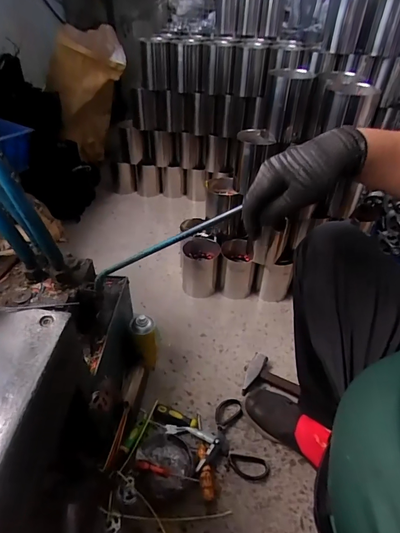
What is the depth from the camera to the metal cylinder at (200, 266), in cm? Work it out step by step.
Edges: (202, 236), (194, 298)
True size across the line of sight ~ 20.6 cm
Size in pixels = sqrt((202 - 194)**2 + (298 - 236)**2) = 63 px
Focal length ~ 350 px
Distance from the camera = focal length * true size / size in pixels = 350 * 20.6 / 63 = 114.4 cm
